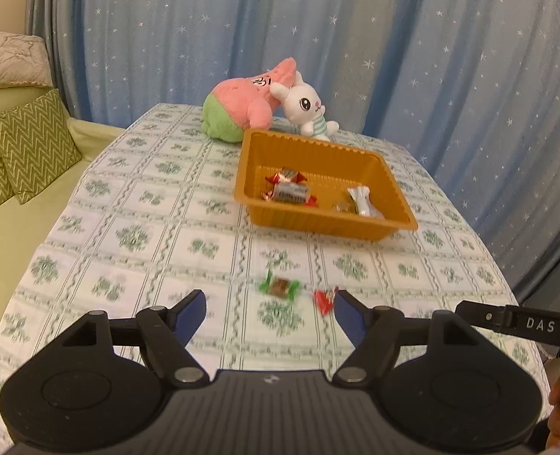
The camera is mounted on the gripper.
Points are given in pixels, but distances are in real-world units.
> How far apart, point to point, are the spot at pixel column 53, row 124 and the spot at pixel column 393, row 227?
1254 mm
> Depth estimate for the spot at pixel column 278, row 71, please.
560 mm
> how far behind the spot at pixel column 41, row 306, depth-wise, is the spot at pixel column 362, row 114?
548 mm
